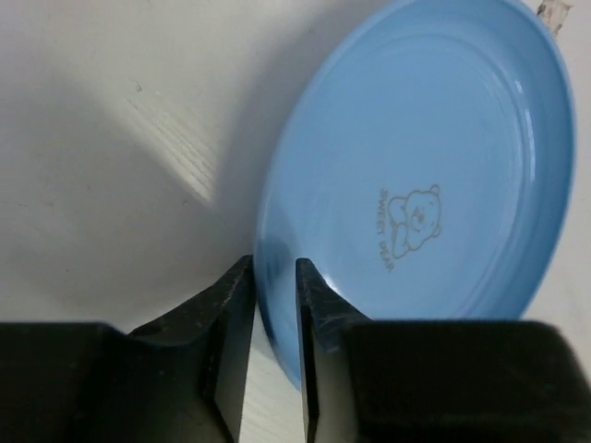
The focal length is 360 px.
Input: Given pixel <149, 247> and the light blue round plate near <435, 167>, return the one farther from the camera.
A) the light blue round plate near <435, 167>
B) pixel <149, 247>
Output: A
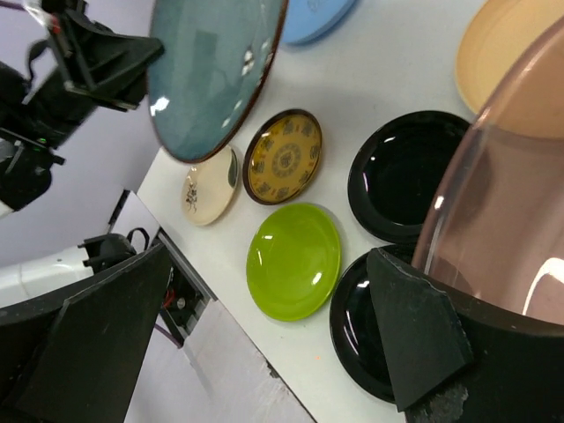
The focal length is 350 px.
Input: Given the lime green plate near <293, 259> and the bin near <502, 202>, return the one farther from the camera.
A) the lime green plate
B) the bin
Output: A
